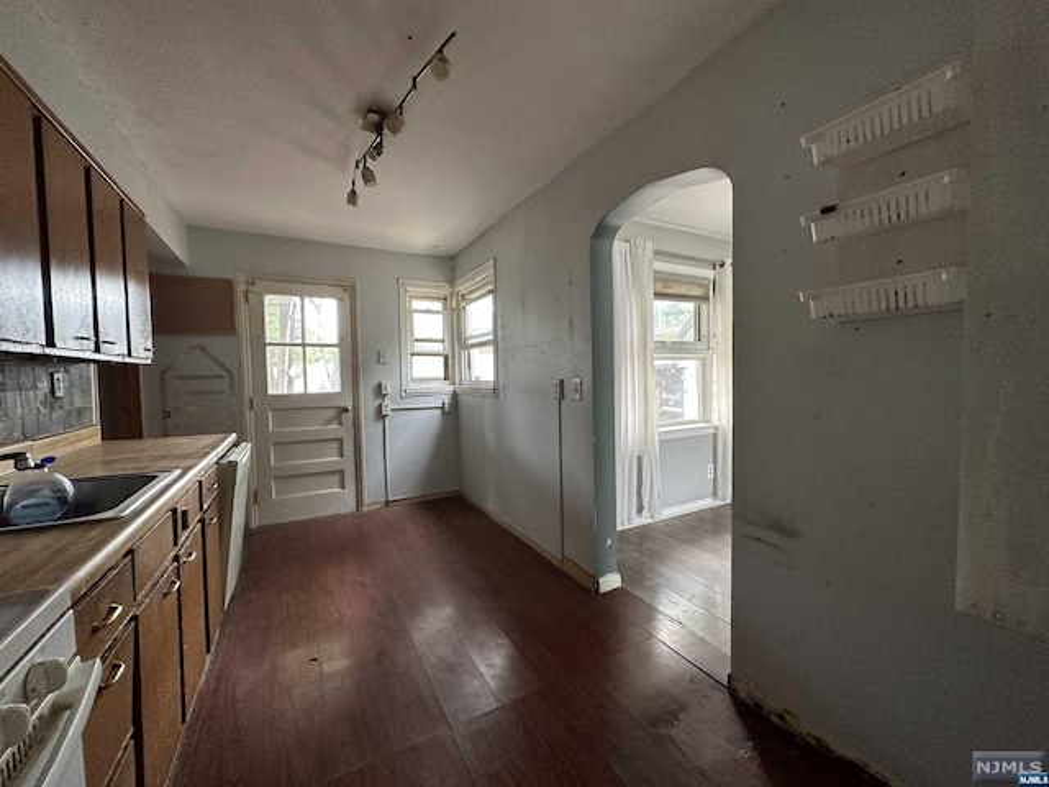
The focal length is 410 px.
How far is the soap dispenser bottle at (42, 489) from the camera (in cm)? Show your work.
Edges: (25, 451), (25, 526)
True span ≈ 21.1 cm
Span in pixels = 526 − 451 = 75 px
Depth = focal length × true span / span in pixels = 410 × 21.1 / 75 = 115.3 cm
